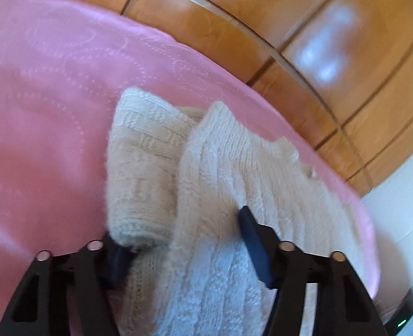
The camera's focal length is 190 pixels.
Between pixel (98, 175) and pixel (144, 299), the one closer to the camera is pixel (144, 299).
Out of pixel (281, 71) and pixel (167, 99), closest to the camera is pixel (167, 99).
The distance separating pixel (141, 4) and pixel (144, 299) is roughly 52.2 cm.
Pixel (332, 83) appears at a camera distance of 44.7 cm.
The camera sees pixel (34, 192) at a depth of 7.0 cm.
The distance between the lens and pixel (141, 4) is 30.4 cm.
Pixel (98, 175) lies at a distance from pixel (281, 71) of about 51.4 cm.
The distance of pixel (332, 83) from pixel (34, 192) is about 67.2 cm.
